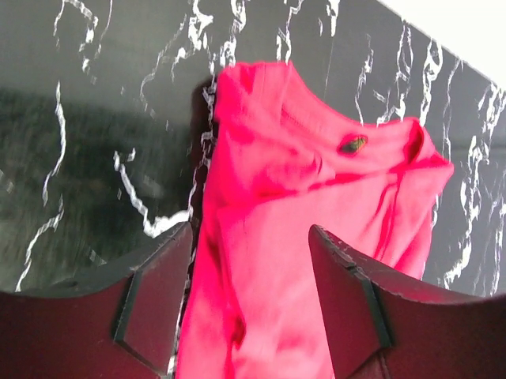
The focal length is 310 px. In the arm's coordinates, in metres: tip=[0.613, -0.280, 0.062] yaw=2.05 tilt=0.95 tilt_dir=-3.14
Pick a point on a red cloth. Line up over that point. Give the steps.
Red cloth: at (287, 173)
Where the gripper would land: (225, 224)
Gap right in the picture ≈ 0.043 m
Gap up in the picture ≈ 0.029 m
Picture right, in the arm's axes = (cos(yaw), sin(yaw)) = (cos(2.05), sin(2.05)) = (-0.461, 0.887)
Picture up, in the arm's axes = (-sin(yaw), cos(yaw)) = (-0.887, -0.461)
Move = gap right × picture right + gap up × picture up = 0.043 × (-0.461, 0.887) + 0.029 × (-0.887, -0.461) = (-0.046, 0.025) m
Target = tip + move = (0.613, -0.280) + (-0.046, 0.025) = (0.567, -0.255) m
Length of the move = √((-0.046)² + 0.025²) = 0.052 m
Lined up to begin with (within 0.02 m)? 0.052 ≥ 0.02, so no
